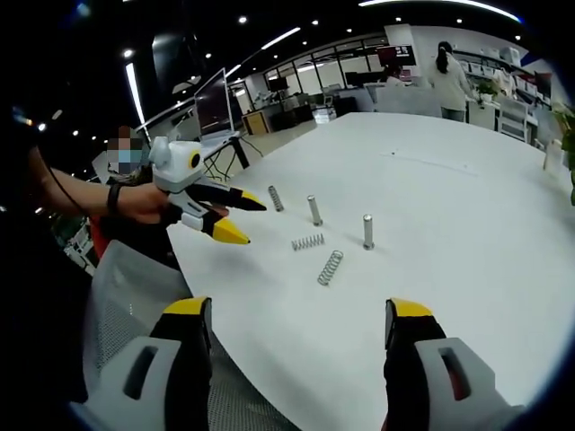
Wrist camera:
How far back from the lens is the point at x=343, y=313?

That's 20.3 centimeters.

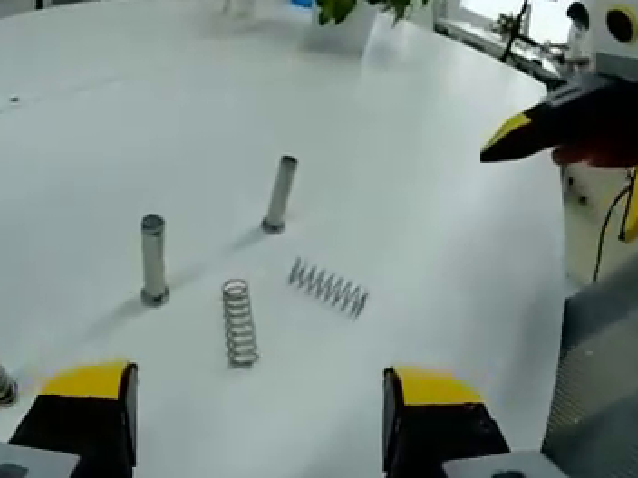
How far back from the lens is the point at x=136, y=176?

That's 28.4 centimeters.

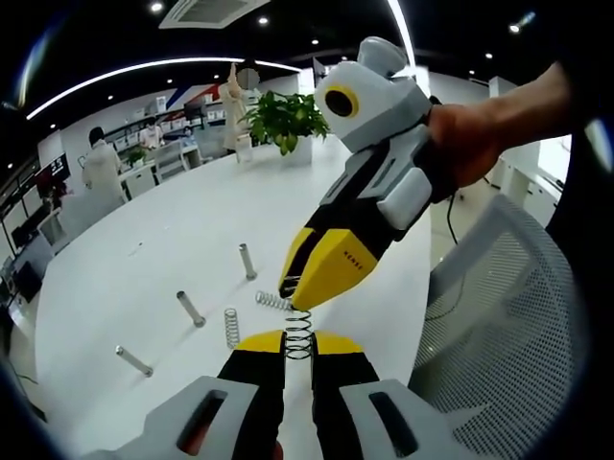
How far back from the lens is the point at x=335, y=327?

That's 21.9 centimeters.

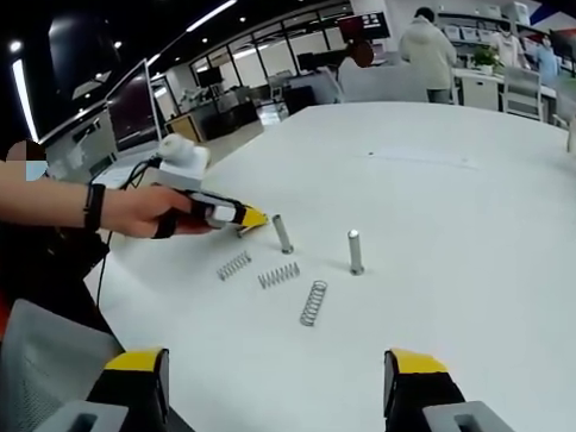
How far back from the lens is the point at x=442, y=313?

That's 20.8 centimeters.

